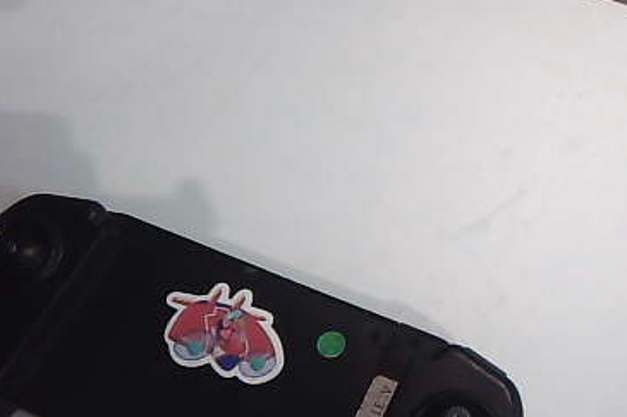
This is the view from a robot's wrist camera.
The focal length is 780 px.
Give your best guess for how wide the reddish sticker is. 38 millimeters.
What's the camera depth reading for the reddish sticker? 271 millimeters.
